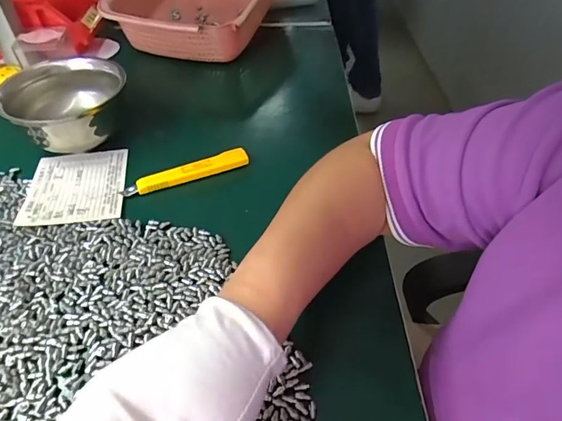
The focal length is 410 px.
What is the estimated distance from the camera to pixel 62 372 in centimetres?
28.0

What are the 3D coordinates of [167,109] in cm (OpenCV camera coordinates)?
(-13.6, -12.1, 49.0)

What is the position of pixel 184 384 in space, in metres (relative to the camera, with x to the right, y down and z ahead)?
(-0.040, 0.072, 0.168)

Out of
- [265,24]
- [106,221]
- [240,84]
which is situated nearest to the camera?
[106,221]

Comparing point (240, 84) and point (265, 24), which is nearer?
point (240, 84)

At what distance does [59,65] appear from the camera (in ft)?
1.466

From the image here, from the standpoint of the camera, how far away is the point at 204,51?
0.562 meters

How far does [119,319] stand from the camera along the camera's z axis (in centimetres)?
30.5

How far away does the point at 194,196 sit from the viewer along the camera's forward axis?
16.06 inches

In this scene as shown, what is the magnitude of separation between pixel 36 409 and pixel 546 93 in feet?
1.227

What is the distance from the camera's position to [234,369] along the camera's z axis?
178 millimetres

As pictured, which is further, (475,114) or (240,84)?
(240,84)

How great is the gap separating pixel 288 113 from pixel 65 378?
0.353 metres

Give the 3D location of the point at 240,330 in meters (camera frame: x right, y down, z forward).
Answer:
(-0.019, 0.056, 0.190)

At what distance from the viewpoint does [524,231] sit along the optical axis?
24.0 cm

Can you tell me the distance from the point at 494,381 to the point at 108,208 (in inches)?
13.23

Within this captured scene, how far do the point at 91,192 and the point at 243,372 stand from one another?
29.0cm

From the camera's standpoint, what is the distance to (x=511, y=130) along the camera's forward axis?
0.808ft

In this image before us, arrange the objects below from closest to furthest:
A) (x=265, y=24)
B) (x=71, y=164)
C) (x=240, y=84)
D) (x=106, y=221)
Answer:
(x=106, y=221) → (x=71, y=164) → (x=240, y=84) → (x=265, y=24)

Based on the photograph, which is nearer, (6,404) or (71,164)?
(6,404)

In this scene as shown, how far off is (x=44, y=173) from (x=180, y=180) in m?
0.142

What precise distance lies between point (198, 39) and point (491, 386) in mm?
499

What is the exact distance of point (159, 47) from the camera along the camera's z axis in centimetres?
57.3
